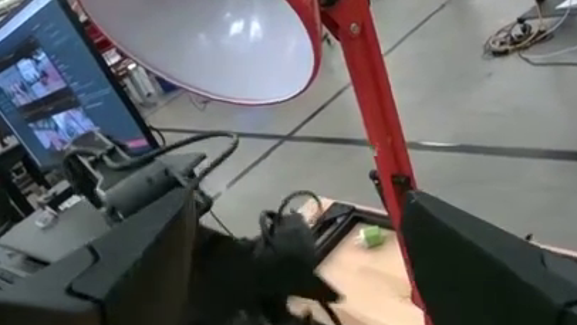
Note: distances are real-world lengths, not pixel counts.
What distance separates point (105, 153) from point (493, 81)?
Measured point to point, point (105, 153) and point (493, 81) are 331.7 centimetres apart.

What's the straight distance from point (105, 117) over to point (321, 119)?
A string stretched from point (105, 117) to point (321, 119) would measure 307.6 centimetres.

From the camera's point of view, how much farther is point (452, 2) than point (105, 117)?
Along the optical axis, point (452, 2) is offset behind point (105, 117) by 407.7 centimetres.

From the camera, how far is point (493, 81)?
The distance from the camera to point (493, 81) is 331.7 centimetres.

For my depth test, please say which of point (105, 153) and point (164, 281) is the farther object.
Between point (164, 281) and point (105, 153), the one that lies farther from the camera is point (105, 153).

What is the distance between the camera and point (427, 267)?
Along the camera's viewing axis, point (427, 267) is 9.7 centimetres out.

